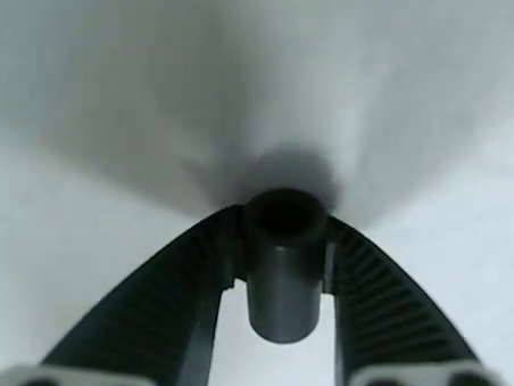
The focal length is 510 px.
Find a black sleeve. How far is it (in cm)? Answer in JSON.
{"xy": [284, 270], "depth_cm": 11.9}
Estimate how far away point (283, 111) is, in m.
0.118
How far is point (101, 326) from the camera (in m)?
0.090
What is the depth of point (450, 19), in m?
0.102
